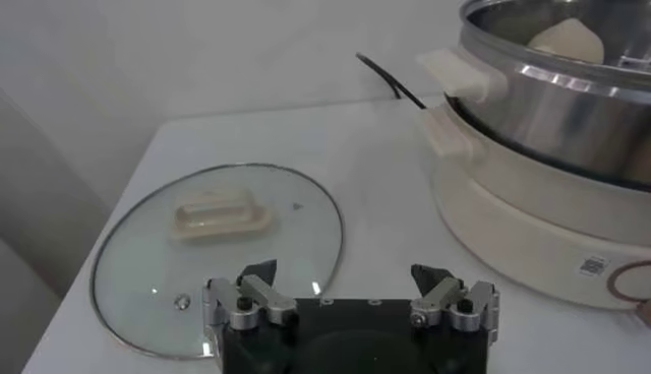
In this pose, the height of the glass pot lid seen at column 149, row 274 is 6 centimetres.
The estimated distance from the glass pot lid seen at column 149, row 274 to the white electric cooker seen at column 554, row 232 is 40 centimetres.
